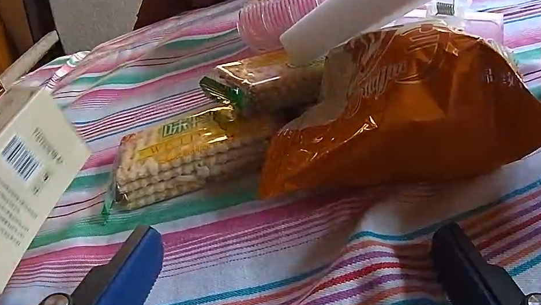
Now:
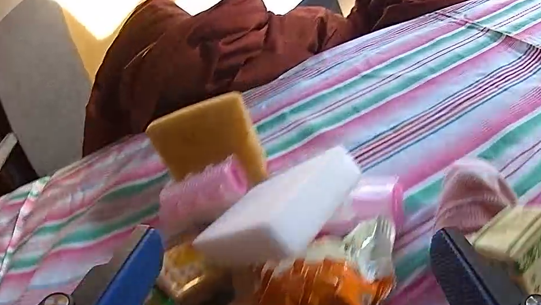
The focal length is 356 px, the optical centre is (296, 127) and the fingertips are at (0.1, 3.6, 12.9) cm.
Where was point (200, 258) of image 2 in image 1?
[284, 60]
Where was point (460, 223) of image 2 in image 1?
out of view
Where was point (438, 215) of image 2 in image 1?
out of view
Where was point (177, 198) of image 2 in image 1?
[261, 11]
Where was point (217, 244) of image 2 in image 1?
[315, 20]
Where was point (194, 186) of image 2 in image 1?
[283, 0]
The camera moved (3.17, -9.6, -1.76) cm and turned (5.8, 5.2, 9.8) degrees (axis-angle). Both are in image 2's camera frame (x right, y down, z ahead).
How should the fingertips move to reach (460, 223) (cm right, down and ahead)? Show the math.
Match in image 1: out of view, so can't triangulate
Depth by eye ≈ 16.2 cm
Right of the camera ≈ 8.3 cm
Down from the camera ≈ 4.9 cm
Offset = (right, down, depth) - fingertips = (8.3, 4.9, 16.2) - (0.1, 3.6, 12.9) = (8.2, 1.3, 3.3) cm
Between the fingers? no
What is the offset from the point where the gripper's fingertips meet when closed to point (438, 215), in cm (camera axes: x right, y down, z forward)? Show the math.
Match in image 1: out of view, so can't triangulate
Depth by eye ≈ 17.8 cm
Right of the camera ≈ 7.7 cm
Down from the camera ≈ 4.8 cm
Offset = (right, down, depth) - fingertips = (7.7, 4.8, 17.8) - (0.1, 3.6, 12.9) = (7.6, 1.2, 4.9) cm
Between the fingers? no
